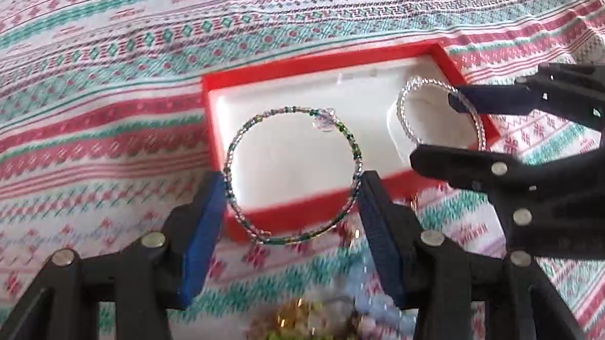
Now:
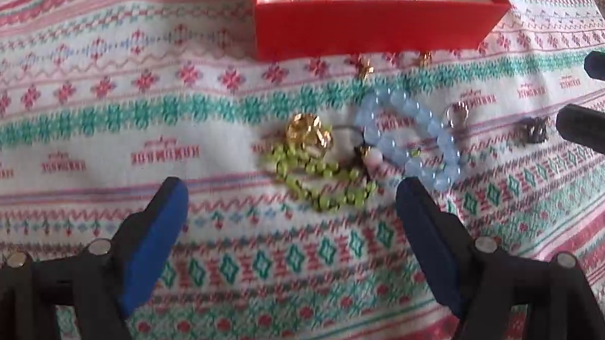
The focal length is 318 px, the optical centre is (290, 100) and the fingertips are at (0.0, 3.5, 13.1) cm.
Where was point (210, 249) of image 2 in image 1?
out of view
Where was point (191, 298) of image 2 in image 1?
out of view
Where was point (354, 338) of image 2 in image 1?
out of view
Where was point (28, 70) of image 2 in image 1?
[2, 254]
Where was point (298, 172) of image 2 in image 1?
out of view
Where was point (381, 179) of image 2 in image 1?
out of view
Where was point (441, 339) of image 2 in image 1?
out of view
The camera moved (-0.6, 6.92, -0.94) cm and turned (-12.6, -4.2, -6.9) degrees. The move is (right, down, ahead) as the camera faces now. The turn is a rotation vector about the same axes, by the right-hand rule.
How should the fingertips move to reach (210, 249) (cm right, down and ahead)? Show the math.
Same point in image 1: out of view, so can't triangulate
Estimated depth ≈ 15.0 cm
Right of the camera ≈ -4.2 cm
Down from the camera ≈ 7.9 cm
From the fingertips = (right, down, depth) - fingertips = (-4.2, 7.9, 15.0) - (0.0, 3.5, 13.1) = (-4.2, 4.4, 1.9) cm
Between the fingers? no
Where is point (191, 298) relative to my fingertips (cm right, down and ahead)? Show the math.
Same point in image 1: out of view, so can't triangulate
Estimated depth ≈ 13.8 cm
Right of the camera ≈ -5.2 cm
Down from the camera ≈ 10.5 cm
From the fingertips = (right, down, depth) - fingertips = (-5.2, 10.5, 13.8) - (0.0, 3.5, 13.1) = (-5.2, 7.0, 0.7) cm
Between the fingers? no
